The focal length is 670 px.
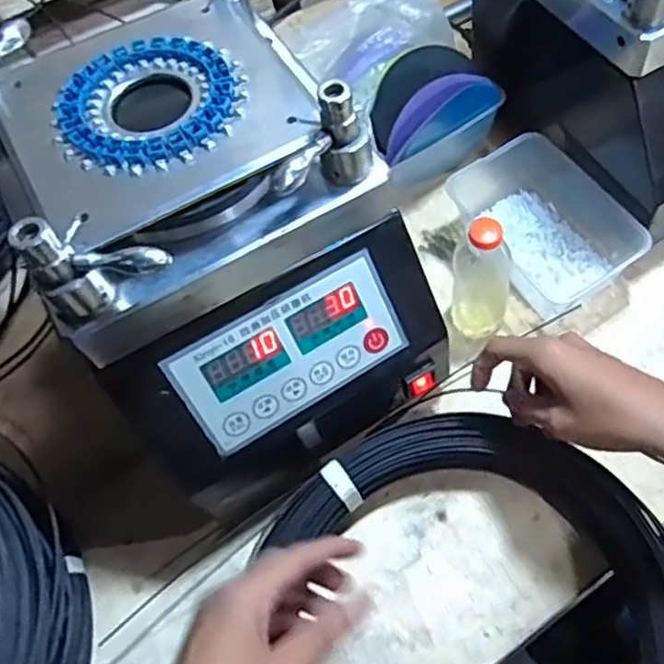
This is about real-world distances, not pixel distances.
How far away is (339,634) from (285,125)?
0.300 metres

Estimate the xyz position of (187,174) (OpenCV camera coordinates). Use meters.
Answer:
(-0.081, -0.094, 0.402)

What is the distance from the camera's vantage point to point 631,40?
46.5cm

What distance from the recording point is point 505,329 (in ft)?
2.019

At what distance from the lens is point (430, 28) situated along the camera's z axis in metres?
0.658

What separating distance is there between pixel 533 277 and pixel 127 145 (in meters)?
0.380

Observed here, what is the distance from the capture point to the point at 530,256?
0.636m

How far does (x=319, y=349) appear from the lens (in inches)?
18.91

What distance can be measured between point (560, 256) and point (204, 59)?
0.381m

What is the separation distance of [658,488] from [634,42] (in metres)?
0.364

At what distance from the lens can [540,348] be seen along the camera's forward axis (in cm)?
43.8

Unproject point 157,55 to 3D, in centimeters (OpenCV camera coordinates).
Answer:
(-11.1, -18.4, 44.9)

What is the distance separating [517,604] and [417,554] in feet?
0.280

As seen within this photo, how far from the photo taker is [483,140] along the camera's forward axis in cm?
72.4

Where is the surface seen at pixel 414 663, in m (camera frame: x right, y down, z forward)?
(0.066, 0.242, 0.512)

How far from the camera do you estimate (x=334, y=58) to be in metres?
0.656

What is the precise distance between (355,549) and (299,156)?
0.816 ft

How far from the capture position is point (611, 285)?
0.615 meters
